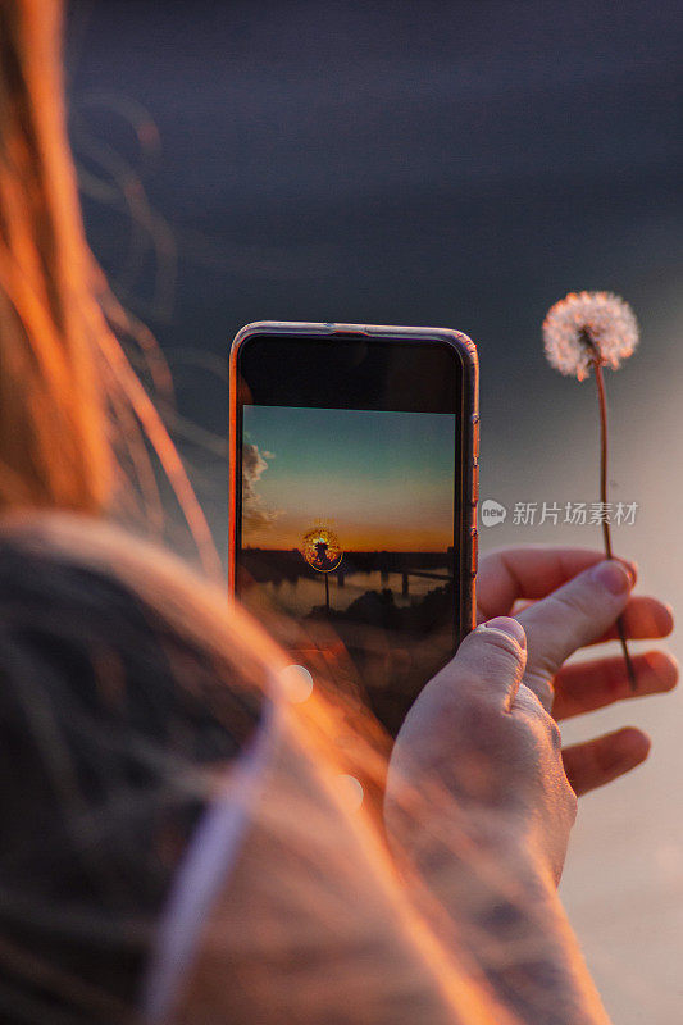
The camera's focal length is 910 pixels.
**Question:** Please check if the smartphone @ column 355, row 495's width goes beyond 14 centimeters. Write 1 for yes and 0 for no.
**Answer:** 0

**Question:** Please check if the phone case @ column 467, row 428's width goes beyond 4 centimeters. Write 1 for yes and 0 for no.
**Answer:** 1

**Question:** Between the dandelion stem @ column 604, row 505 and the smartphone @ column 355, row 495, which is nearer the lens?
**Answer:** smartphone

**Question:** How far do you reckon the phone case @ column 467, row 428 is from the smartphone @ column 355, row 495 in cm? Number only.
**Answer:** 3.7

